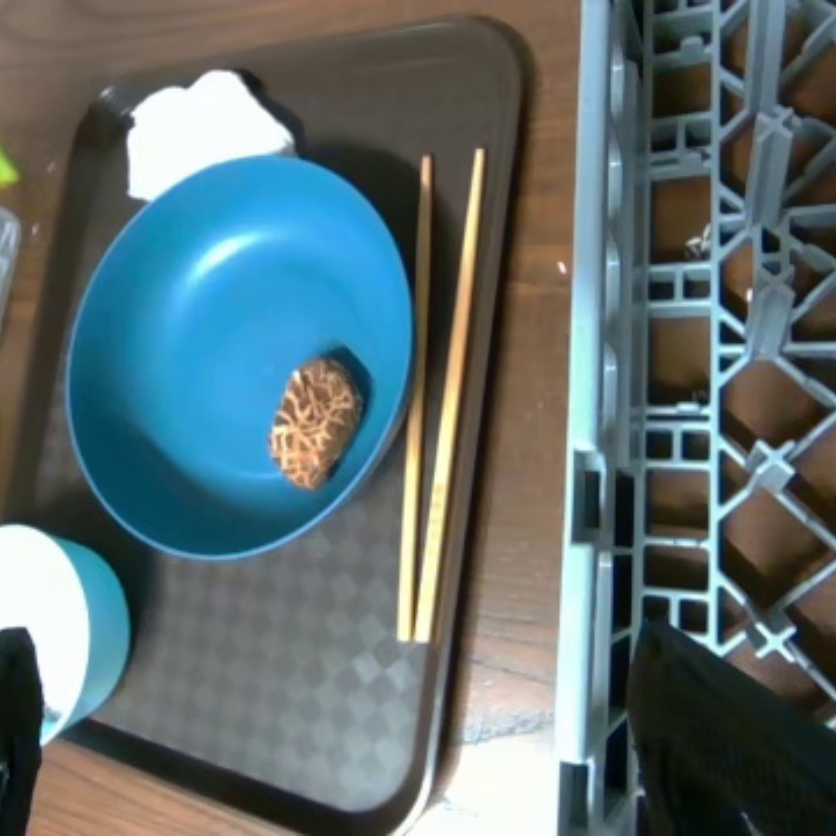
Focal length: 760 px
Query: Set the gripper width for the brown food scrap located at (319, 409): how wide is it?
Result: Looks like 40 millimetres.
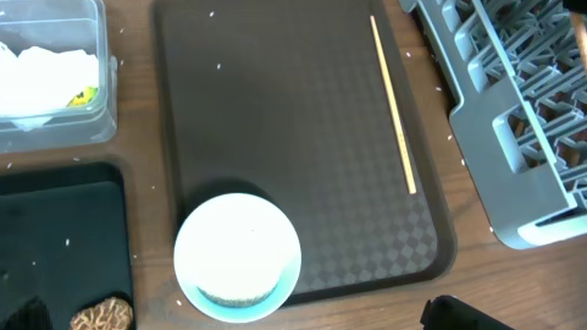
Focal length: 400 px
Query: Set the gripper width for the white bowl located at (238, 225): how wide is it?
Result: Looks like 119 millimetres.
